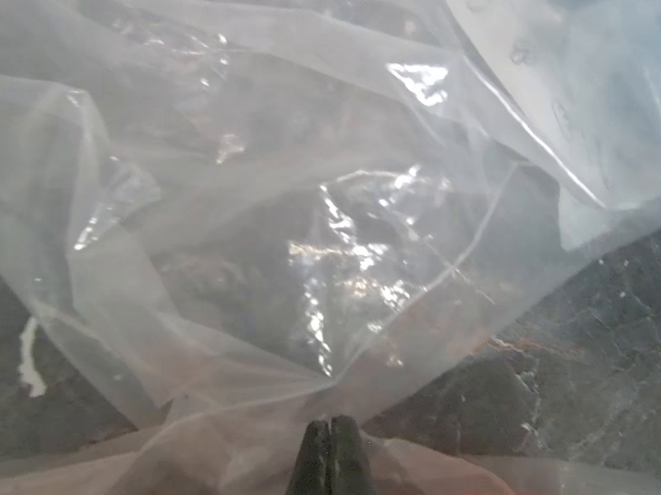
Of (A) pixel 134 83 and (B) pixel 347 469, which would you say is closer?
(B) pixel 347 469

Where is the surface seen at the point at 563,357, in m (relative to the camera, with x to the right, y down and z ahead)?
(0.080, 0.035, 0.138)

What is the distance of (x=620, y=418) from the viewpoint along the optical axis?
0.14 m

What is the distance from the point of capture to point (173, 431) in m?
0.11

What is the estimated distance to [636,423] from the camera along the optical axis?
0.14 meters

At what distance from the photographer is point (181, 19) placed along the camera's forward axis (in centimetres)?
10.7

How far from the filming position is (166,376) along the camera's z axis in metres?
0.11

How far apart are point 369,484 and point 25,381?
0.304ft

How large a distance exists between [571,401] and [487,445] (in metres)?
0.03

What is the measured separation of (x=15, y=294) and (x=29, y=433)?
3.4 cm

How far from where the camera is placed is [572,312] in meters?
0.14

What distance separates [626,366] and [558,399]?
0.03 meters

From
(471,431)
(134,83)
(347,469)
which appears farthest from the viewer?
(471,431)

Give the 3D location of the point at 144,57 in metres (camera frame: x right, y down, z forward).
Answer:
(-0.051, -0.049, 0.107)

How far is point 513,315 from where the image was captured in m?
0.14

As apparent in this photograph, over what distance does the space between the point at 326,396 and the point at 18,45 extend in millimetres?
129

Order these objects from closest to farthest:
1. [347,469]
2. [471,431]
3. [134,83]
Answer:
[347,469], [134,83], [471,431]

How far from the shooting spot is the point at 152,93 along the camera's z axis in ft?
0.35

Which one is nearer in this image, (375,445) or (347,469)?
(347,469)

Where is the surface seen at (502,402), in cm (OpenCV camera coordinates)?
(5.5, 4.7, 13.1)

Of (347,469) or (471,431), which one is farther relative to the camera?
(471,431)

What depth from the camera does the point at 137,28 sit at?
107mm
